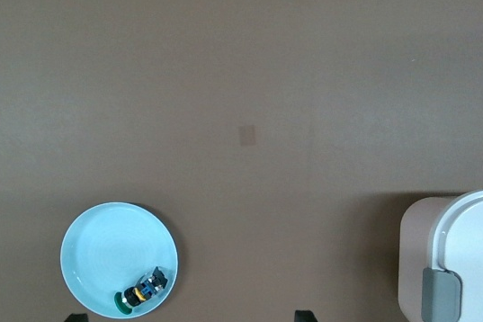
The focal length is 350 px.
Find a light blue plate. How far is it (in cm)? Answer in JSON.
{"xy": [116, 242], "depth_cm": 55.0}
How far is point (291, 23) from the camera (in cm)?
50.9
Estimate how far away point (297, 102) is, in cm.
51.8
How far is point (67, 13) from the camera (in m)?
0.526
